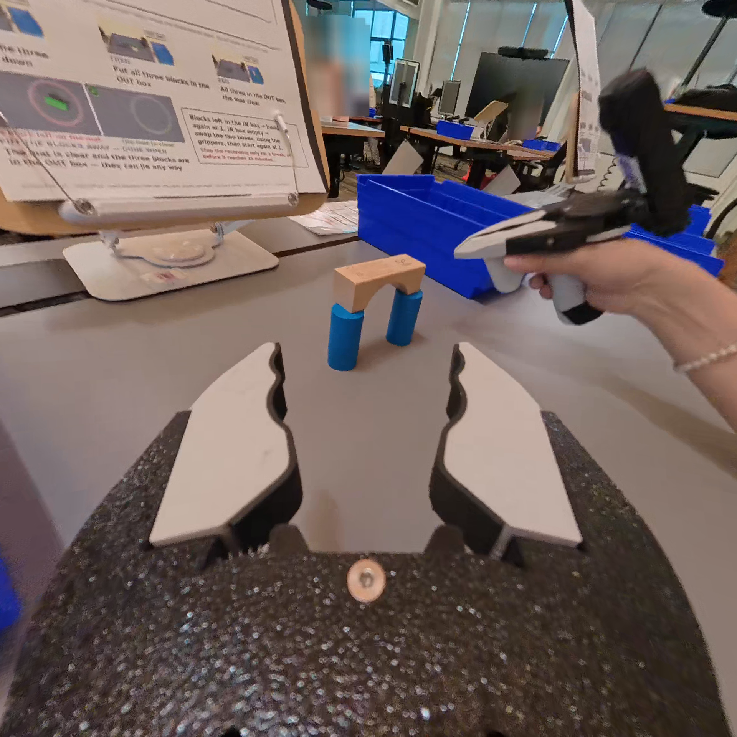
Comparing the grey table at (518, 359) and the blue bin at (418, 223), the more distant object is the blue bin.
Along the camera's viewing axis, the white stand at (171, 259) is 39.9 centimeters out.
The grey table at (518, 359) and the blue bin at (418, 223) sit about 25.3 centimeters from each other.
Point (513, 455) sits 7.5 centimeters from the camera.
Seen from the camera, the printed instruction sheet at (151, 99) lies at a depth of 27.5 centimeters.
